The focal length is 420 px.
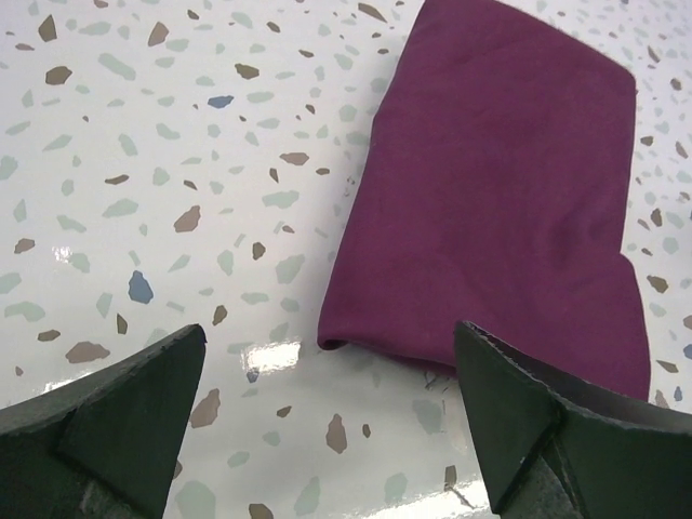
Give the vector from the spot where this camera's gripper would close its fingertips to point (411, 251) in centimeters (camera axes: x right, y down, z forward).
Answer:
(3.9, -3.1, 7.6)

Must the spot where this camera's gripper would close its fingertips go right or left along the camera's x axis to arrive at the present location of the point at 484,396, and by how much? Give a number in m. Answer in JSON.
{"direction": "right", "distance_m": 0.045}

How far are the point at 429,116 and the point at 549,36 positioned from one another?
14.0 cm

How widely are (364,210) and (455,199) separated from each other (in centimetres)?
5.8

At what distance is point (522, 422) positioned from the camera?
0.301 feet

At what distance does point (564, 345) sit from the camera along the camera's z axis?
0.753 feet

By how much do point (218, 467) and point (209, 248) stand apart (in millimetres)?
128

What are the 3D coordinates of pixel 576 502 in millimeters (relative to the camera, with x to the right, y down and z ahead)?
(38, 41, 72)

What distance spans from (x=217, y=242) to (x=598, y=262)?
0.237m

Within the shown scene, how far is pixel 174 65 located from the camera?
1.046 feet

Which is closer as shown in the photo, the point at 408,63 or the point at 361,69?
the point at 408,63

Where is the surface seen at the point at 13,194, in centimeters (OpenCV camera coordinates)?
(-20.6, -4.2, 25.3)

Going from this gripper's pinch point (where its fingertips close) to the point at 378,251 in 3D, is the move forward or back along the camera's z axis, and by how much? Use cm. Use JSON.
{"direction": "forward", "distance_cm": 7.3}

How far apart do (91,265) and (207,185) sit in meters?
0.087

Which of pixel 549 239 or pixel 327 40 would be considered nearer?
pixel 549 239

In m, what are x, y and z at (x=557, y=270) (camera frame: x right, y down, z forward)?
(0.126, 0.005, 0.259)

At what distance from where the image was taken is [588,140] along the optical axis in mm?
308

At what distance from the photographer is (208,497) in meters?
0.215

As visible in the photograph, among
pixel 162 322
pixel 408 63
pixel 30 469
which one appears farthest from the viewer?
pixel 408 63

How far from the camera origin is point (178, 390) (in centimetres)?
12.4

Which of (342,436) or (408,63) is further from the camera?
(408,63)

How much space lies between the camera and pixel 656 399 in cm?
30.0

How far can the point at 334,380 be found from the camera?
25.4cm

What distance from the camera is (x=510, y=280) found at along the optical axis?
245mm

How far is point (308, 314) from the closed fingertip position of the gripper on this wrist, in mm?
120

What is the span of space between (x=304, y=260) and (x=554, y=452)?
0.216 meters

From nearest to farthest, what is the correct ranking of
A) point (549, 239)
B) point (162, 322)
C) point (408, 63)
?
1. point (162, 322)
2. point (549, 239)
3. point (408, 63)
